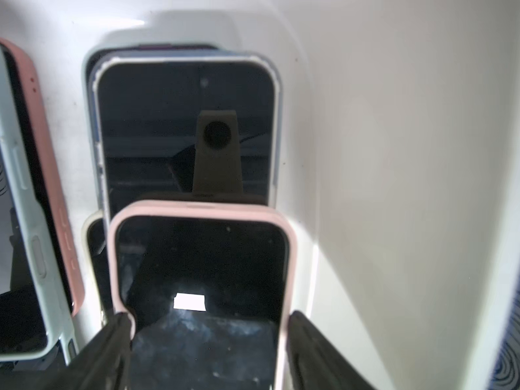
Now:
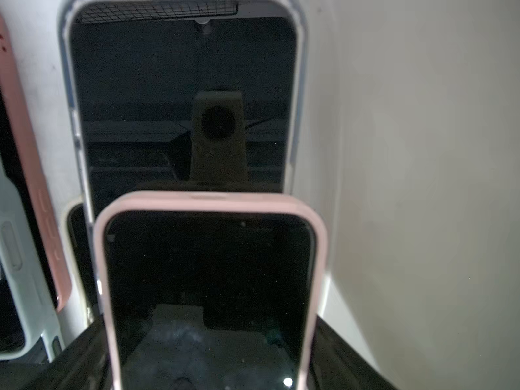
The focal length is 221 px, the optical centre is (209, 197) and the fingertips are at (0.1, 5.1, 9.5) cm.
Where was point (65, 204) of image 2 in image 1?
[82, 219]
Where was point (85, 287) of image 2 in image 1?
[100, 292]
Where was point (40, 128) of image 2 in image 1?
[61, 154]
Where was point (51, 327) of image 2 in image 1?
[67, 330]
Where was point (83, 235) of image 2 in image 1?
[101, 247]
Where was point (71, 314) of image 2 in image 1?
[83, 319]
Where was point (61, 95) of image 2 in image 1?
[82, 128]
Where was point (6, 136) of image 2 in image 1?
[35, 163]
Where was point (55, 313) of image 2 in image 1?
[70, 318]
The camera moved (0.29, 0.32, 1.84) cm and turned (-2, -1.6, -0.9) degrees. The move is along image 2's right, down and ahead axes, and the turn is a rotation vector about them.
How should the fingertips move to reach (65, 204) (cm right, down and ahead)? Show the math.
In image 1: (82, 219)
Lens distortion: small
Corrected for the turn = (82, 219) rotated by (2, 1.6, 0.9) degrees = (90, 209)
Shift in x = 90 - 65 = 25 px
Pixels from centre = 90 - 209 = -119 px
Depth = (focal length × move right - pixels from centre × move ahead) / shift = (221 × 0.29 - (-119) × 1.84) / 25 = (64.09 - (-218.96)) / 25 = 283.05 / 25 = 11.3 cm
Right of the camera = (x - centre x) × depth / focal length = (65 - 209) × 11.3 / 221 = -7.4 cm
Down from the camera = (y - centre y) × depth / focal length = (204 - 197) × 11.3 / 221 = 0.4 cm
Offset = (right, down, depth) - fingertips = (-7.4, 0.4, 11.3) - (0.1, 5.1, 9.5) = (-7.5, -4.7, 1.8) cm
If I closed now, would that point be between the fingertips? no
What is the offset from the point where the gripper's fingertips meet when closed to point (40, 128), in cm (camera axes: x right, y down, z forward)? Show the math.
In image 1: (61, 154)
Lens distortion: small
Corrected for the turn = (61, 154) rotated by (2, 1.6, 0.9) degrees = (69, 145)
Shift in x = 69 - 40 = 29 px
Pixels from centre = 69 - 209 = -140 px
Depth = (focal length × move right - pixels from centre × move ahead) / shift = (221 × 0.29 - (-140) × 1.84) / 29 = (64.09 - (-257.6)) / 29 = 321.69 / 29 = 11.1 cm
Right of the camera ≈ -8.5 cm
Down from the camera ≈ -3.2 cm
Offset = (right, down, depth) - fingertips = (-8.5, -3.2, 11.1) - (0.1, 5.1, 9.5) = (-8.6, -8.3, 1.6) cm
If I closed now, would that point be between the fingertips? no
